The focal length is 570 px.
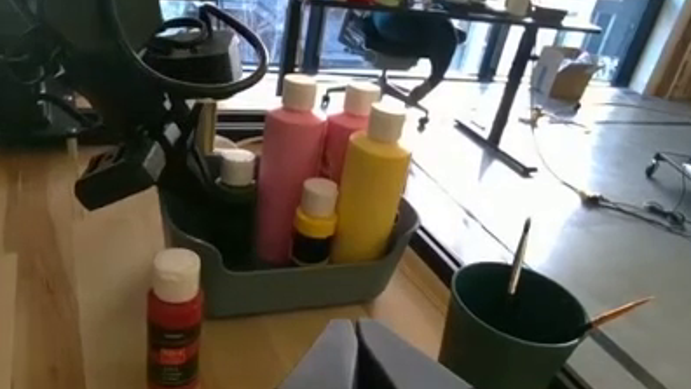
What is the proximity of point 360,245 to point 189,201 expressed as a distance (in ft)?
0.467

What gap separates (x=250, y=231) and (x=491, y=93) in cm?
389.9

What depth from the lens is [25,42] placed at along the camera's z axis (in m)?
0.581

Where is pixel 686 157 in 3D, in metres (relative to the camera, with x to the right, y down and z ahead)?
(2.156, -0.222, 3.730)

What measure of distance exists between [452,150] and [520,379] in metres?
3.045

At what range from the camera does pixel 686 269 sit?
250.7 cm

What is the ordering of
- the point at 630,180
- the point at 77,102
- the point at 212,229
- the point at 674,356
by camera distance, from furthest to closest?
the point at 630,180
the point at 674,356
the point at 77,102
the point at 212,229

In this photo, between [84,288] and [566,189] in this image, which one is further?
[566,189]

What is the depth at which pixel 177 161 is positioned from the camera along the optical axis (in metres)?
0.409

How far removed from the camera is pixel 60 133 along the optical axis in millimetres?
633

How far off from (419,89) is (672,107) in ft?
9.606

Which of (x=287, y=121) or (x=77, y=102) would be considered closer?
(x=287, y=121)

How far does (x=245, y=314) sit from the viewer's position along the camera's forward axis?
44.1 cm

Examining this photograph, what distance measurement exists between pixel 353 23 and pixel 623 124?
8.092ft

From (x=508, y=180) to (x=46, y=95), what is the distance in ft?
8.860

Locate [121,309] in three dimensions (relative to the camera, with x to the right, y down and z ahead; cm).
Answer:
(-17.3, 8.9, 41.9)

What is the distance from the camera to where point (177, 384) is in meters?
0.348

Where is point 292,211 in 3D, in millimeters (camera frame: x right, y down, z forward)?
(-44, 15, 462)

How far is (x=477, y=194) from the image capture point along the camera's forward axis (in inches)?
111.10

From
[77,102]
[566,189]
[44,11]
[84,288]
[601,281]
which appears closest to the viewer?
[44,11]

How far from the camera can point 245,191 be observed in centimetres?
46.7

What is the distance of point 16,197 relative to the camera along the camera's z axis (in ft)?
1.742
